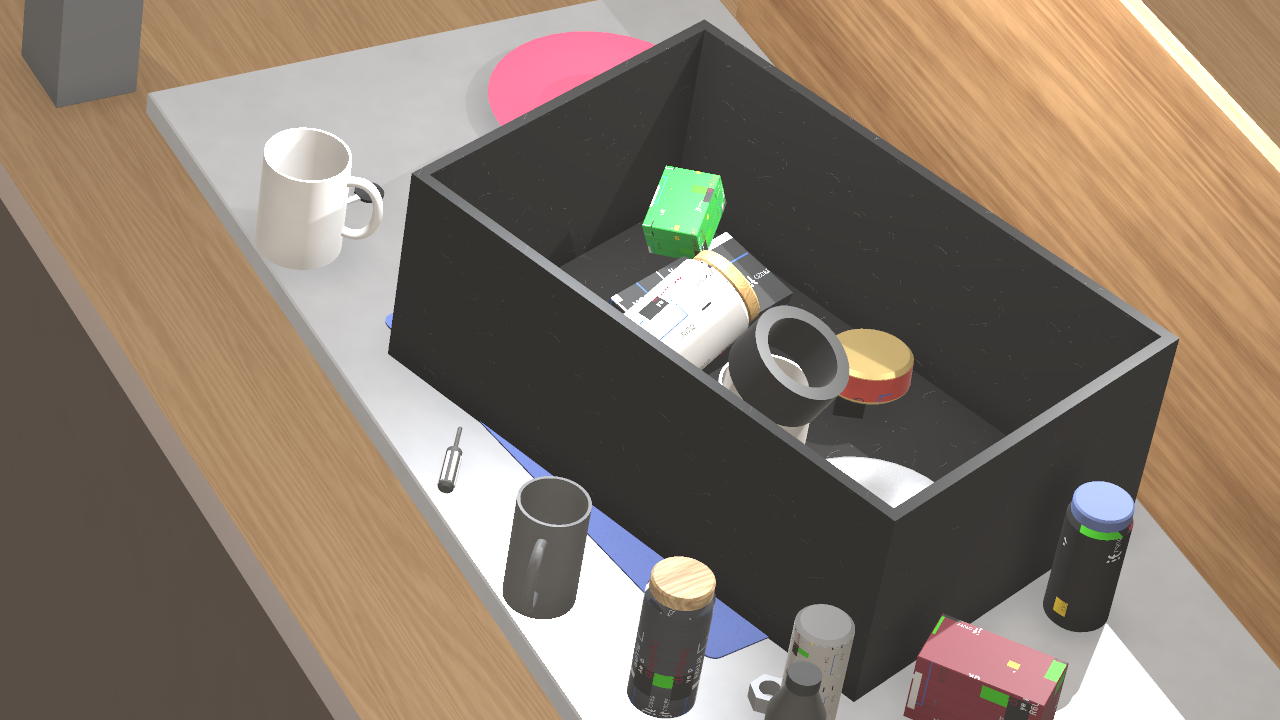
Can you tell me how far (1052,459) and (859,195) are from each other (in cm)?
40.2

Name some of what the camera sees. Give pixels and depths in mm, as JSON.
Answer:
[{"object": "can", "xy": [876, 366], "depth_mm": 4526}]

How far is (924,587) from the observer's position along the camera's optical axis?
13.970 ft

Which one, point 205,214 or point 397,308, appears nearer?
point 397,308

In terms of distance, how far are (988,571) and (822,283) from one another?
44.9 centimetres

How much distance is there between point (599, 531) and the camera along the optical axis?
14.443ft

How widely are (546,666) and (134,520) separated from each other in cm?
40.3

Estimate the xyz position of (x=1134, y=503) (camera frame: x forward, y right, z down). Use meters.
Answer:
(4.513, 0.466, 0.135)

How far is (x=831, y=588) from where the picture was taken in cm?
423.5

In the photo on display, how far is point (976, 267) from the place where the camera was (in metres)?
4.52

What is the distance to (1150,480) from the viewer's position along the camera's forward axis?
462.9cm

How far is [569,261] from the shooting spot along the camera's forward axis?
4.69 metres

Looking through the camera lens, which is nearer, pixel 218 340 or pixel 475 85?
pixel 475 85

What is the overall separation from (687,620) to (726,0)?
2.36 m

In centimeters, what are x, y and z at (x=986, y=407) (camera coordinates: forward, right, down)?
(458.6, 33.2, 4.5)

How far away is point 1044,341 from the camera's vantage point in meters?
4.49

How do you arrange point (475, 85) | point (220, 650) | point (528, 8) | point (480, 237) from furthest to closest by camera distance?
1. point (528, 8)
2. point (475, 85)
3. point (480, 237)
4. point (220, 650)

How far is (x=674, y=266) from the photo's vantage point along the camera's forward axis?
4.59m
